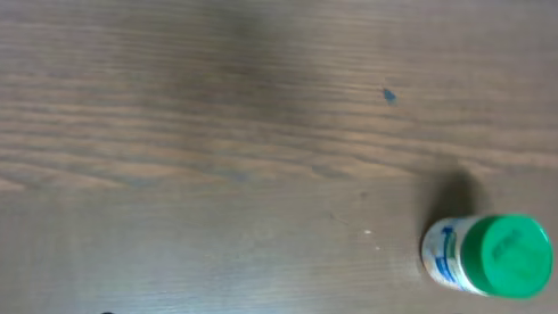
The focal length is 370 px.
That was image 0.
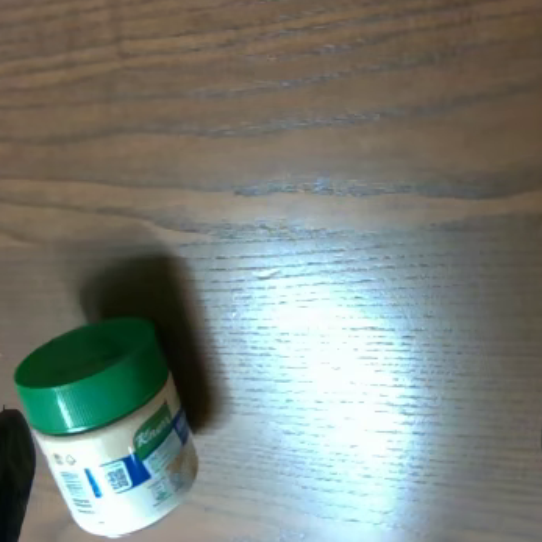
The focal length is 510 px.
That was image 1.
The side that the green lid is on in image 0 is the right.
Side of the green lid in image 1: left.
